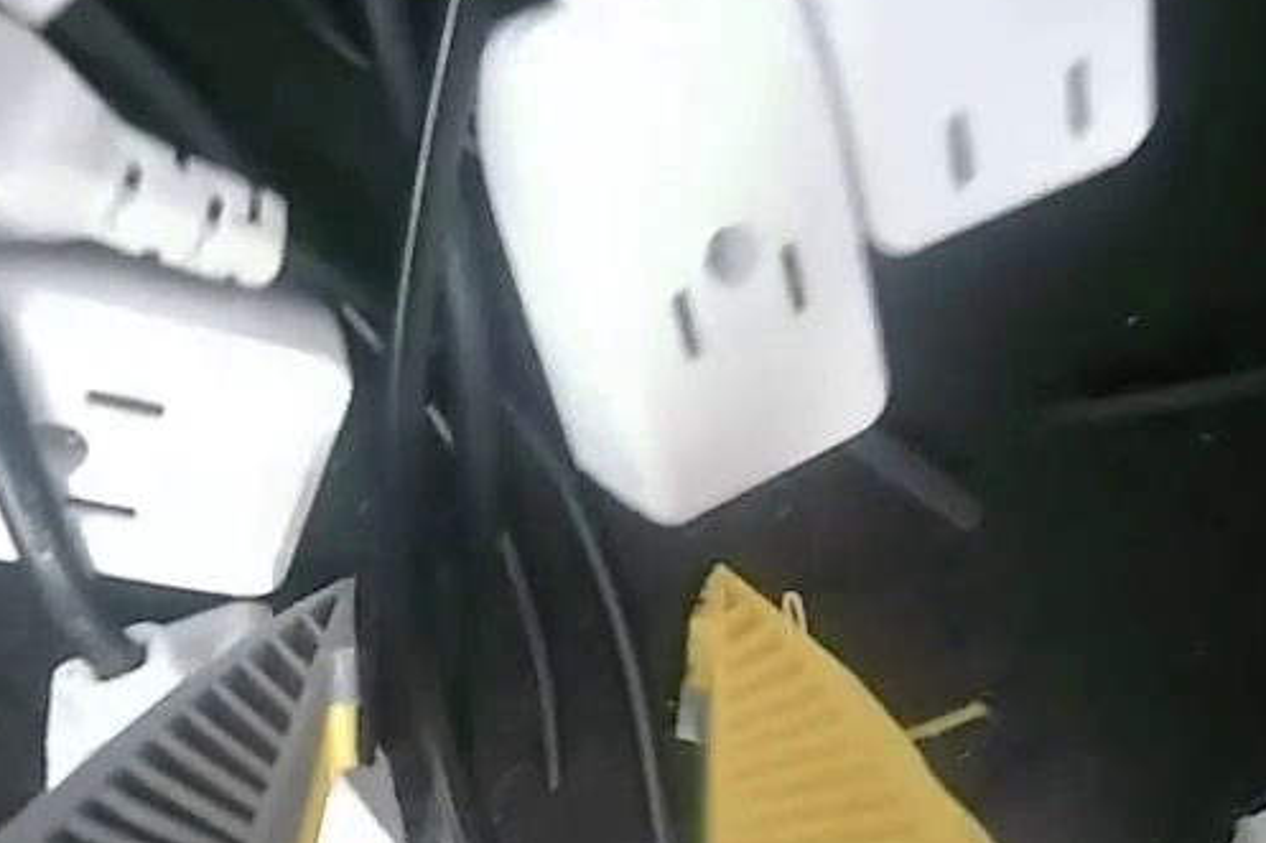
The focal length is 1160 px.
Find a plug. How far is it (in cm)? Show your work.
Pixel: (655, 113)
Opposite edges: (507, 247), (836, 147)
Size in the image = √((836 - 507)² + (247 - 147)²) = 344 px
Real size ≈ 3.2 cm
Depth = focal length × real size / size in the image = 1160 × 3.2 / 344 = 10.8 cm
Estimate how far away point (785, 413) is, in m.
0.113
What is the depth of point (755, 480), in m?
0.117
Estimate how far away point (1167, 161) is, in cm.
13.5
